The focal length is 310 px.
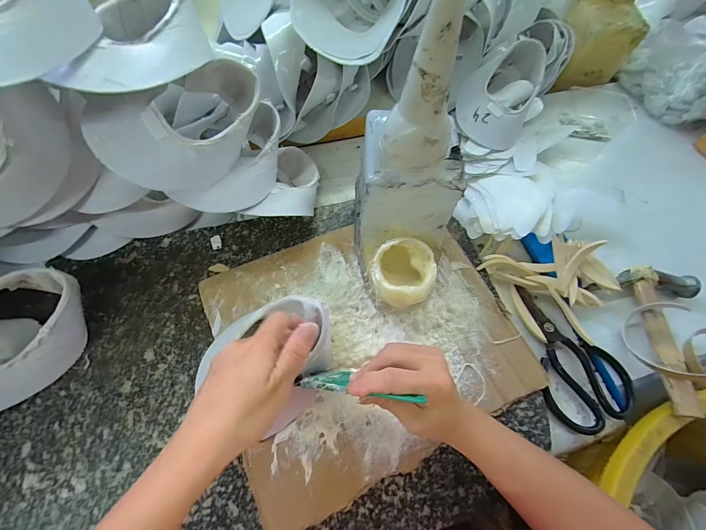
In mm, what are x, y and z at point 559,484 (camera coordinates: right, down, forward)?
(171, 182, 258)

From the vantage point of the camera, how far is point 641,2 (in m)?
0.771

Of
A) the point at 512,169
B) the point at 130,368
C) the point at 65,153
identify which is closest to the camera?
the point at 65,153

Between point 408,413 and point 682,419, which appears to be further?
point 682,419

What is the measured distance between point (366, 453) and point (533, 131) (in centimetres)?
53.5

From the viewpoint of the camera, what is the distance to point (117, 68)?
0.242 m

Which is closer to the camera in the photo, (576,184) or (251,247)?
(251,247)

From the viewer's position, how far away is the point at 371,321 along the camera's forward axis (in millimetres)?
361

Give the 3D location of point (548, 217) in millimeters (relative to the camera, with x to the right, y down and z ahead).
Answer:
(263, -64, 418)

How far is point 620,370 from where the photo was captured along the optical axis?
0.368 m

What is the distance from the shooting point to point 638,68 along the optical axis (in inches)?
23.10

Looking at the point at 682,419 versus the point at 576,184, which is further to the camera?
the point at 576,184

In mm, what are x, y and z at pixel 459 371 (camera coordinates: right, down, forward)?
(118, 118, 344)

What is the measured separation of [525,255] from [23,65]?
0.543 m

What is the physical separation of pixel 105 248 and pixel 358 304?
328mm

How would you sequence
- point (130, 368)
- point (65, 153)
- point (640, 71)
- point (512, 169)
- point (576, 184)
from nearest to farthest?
point (65, 153)
point (130, 368)
point (512, 169)
point (576, 184)
point (640, 71)

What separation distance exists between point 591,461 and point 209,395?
1.593ft

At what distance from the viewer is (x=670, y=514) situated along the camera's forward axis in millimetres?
413

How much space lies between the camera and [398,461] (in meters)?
0.308

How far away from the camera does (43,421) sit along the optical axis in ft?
1.013

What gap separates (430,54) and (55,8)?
0.281 m

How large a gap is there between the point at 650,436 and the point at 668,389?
56 millimetres

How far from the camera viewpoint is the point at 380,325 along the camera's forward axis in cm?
35.9
